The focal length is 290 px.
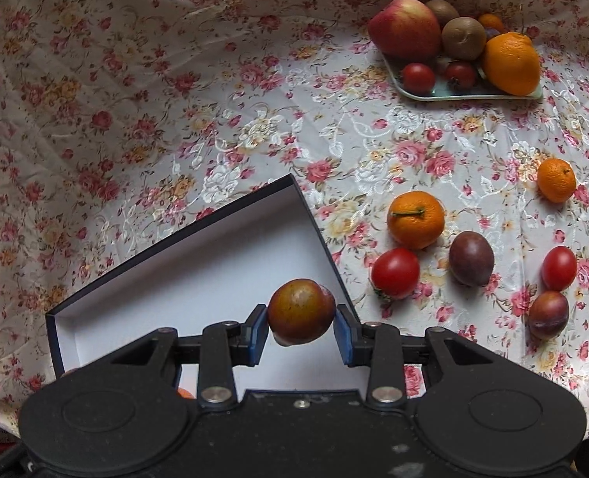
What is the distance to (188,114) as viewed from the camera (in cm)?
30.1

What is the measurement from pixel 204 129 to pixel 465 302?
0.31 m

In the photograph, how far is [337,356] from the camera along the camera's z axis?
0.632 feet

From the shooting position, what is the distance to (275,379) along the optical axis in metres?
0.20

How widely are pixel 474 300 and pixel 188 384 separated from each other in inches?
9.33

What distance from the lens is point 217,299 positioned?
0.23m

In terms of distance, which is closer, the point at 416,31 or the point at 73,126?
the point at 416,31

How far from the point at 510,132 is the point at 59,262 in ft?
1.73

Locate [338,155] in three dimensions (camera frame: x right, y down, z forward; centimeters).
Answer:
(3.8, -7.3, 24.5)

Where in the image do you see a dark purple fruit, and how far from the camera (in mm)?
[471, 258], 166 mm

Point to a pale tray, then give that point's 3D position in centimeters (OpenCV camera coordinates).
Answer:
(471, 96), at (16.9, -13.9, 21.8)

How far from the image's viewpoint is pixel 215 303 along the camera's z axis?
8.94 inches

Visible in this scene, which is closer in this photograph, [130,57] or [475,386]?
[475,386]

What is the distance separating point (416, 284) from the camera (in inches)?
7.20

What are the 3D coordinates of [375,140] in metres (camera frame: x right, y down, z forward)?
(0.071, -0.087, 0.241)

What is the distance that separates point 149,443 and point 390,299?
0.613ft

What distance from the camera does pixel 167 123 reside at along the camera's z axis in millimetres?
298

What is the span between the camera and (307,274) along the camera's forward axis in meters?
0.22

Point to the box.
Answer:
[198,281]

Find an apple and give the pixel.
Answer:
[405, 27]

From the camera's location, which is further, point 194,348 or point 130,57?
point 130,57

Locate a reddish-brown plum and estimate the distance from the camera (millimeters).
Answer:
[300, 312], 118 millimeters
